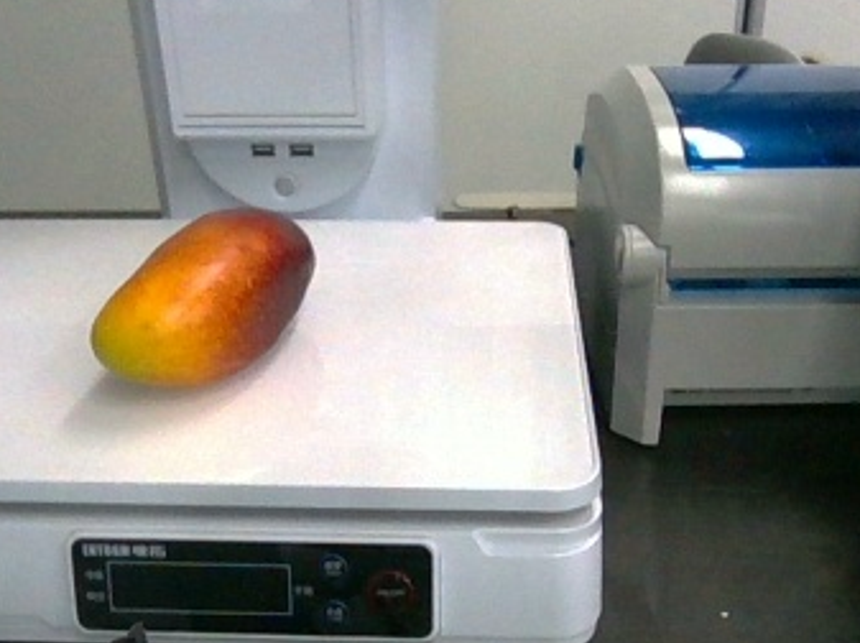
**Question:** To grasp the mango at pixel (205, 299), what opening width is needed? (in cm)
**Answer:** 5.9

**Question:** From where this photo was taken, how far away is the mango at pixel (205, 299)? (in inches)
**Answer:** 15.8

